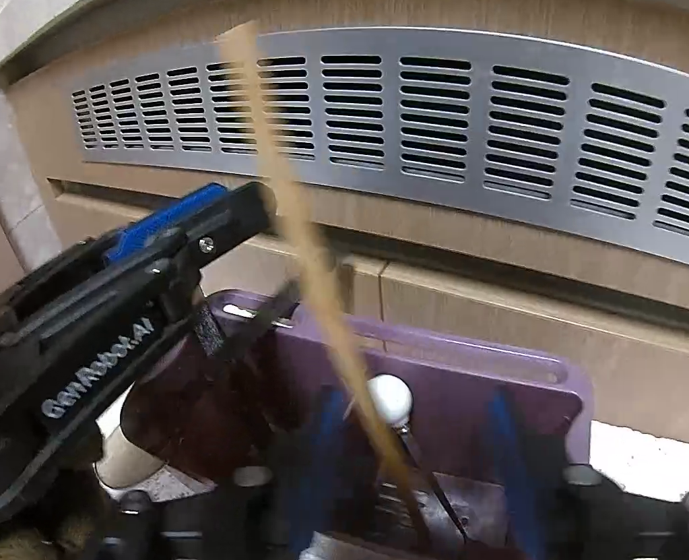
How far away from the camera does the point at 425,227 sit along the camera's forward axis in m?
0.196

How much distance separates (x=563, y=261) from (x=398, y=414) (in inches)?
3.93

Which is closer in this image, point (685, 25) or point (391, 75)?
point (685, 25)

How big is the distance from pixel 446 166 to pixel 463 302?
0.080 m

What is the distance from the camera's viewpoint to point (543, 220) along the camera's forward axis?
16.1 centimetres

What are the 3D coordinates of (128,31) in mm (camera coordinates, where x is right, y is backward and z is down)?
(-148, -208, -158)

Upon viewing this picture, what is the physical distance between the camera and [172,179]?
0.270 m

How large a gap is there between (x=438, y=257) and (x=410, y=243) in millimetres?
17

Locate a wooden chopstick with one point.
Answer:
(311,262)

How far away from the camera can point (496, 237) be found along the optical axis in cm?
17.9

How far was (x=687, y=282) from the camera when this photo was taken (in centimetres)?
13.9

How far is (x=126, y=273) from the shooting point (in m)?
0.091

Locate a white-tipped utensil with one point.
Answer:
(388, 397)

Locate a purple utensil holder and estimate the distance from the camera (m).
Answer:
(466, 370), 0.158 m

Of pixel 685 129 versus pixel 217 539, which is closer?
pixel 217 539

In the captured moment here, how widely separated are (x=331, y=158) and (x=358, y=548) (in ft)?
0.557

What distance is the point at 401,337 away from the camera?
0.568ft

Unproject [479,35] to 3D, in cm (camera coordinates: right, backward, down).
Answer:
(4.6, -12.9, -9.2)

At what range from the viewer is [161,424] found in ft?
0.554

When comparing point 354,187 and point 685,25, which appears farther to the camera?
point 354,187
